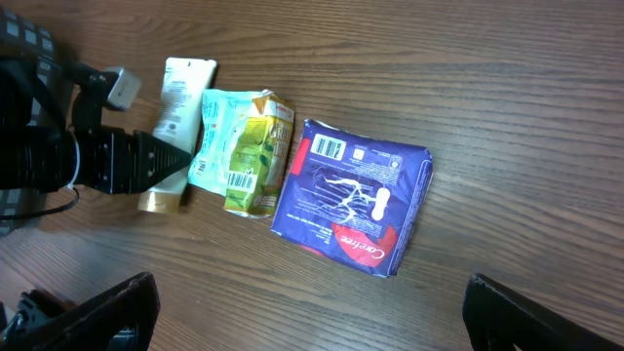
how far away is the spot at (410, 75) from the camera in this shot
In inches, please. Approximately 13.3 in
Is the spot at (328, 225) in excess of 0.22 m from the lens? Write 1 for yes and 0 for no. 1
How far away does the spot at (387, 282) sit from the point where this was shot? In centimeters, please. Approximately 33.0 cm
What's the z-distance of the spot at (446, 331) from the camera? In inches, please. Approximately 12.1 in
